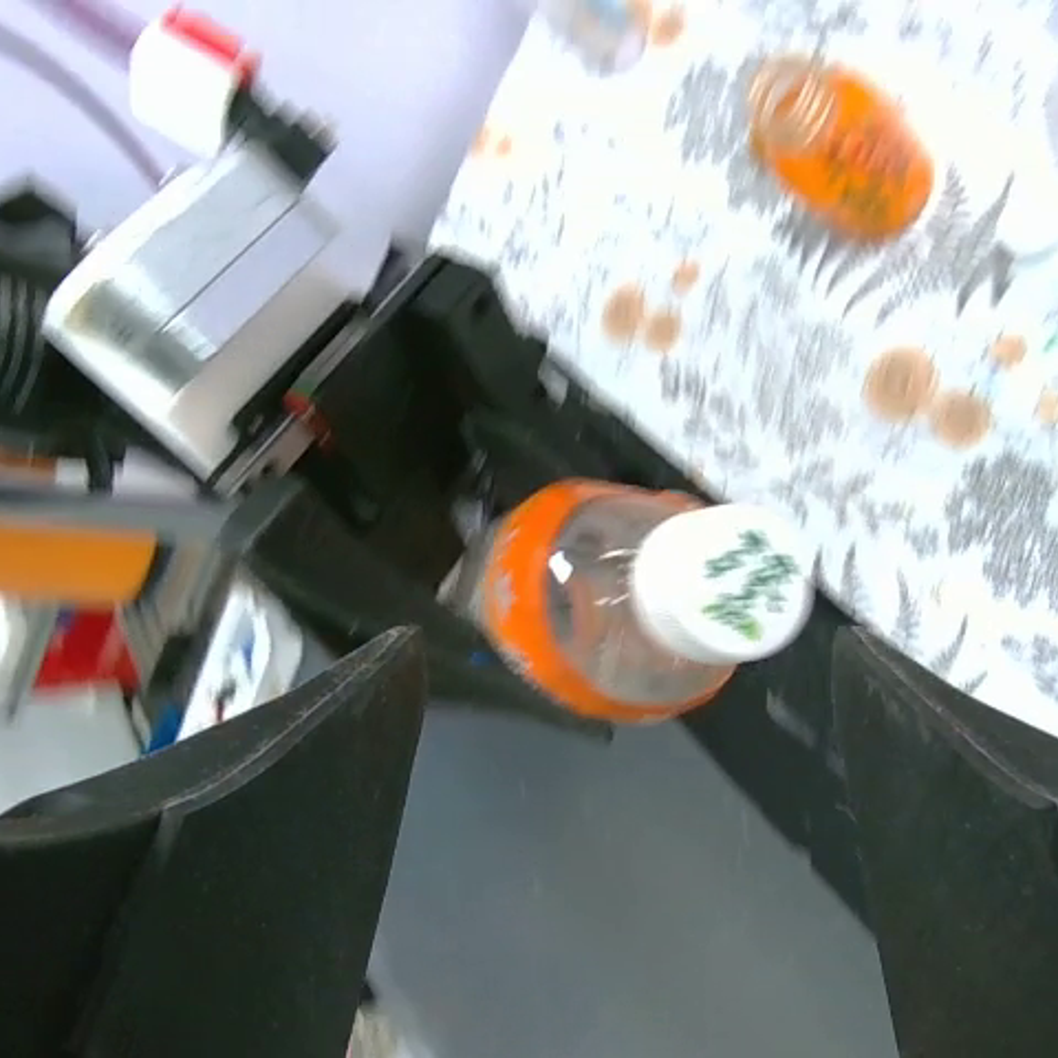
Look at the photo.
If an opening were sized for the slim orange bottle at pixel (834, 137) but the green-and-white cap at pixel (719, 574) needed to pass through, would it be too narrow or too wide? Answer: too wide
Is the arm less likely to bump nearby things while moving the green-and-white cap at pixel (719, 574) than while moving the slim orange bottle at pixel (834, 137)? Answer: yes
If you guide a person sharing the camera's view toward the slim orange bottle at pixel (834, 137) by clock directions, with 12 straight ahead, is it closer to 3 o'clock or 9 o'clock? Answer: 3 o'clock
